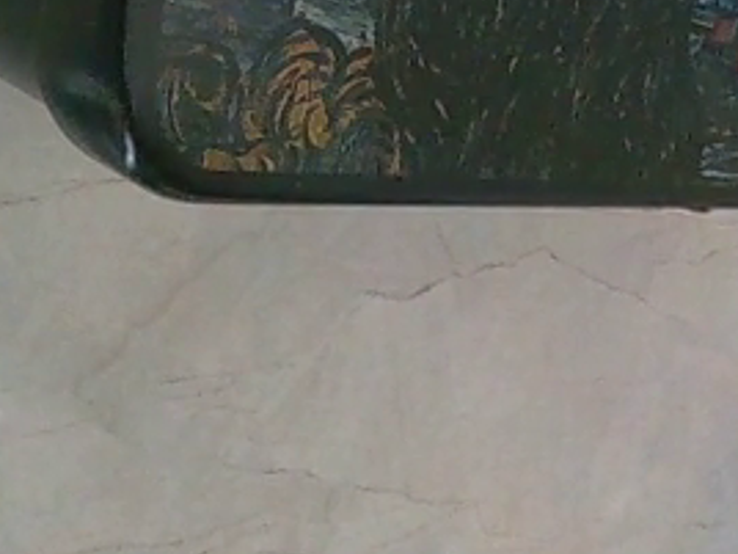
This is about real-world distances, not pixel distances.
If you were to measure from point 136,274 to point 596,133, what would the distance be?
0.10 meters

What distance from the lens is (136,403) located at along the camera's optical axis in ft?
0.79

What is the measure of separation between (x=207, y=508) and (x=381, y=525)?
6.5 centimetres

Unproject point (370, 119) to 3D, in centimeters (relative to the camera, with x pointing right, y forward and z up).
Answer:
(0.1, 13.7, 1.9)

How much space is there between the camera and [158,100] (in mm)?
117

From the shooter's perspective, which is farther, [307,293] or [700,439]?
[700,439]

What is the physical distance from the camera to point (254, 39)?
122 mm

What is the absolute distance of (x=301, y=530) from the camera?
29.0cm

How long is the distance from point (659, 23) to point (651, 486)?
0.930 feet

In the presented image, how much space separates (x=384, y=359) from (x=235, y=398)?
46 millimetres

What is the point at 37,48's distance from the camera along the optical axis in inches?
4.78

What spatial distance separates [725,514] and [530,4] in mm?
383

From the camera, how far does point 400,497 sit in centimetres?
31.3

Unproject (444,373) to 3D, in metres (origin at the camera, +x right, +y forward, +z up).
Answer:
(0.022, 0.305, -0.027)

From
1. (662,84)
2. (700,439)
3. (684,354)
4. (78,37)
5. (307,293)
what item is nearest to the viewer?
(78,37)

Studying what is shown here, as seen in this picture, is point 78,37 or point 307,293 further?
point 307,293

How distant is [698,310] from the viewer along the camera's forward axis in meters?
0.39

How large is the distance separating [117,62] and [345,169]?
0.109 ft

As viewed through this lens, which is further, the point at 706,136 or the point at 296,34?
the point at 706,136

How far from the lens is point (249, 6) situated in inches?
4.73

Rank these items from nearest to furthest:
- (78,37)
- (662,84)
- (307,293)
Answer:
(78,37) < (662,84) < (307,293)

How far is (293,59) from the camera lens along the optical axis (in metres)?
0.13

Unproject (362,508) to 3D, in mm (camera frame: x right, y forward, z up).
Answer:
(-2, 303, -65)
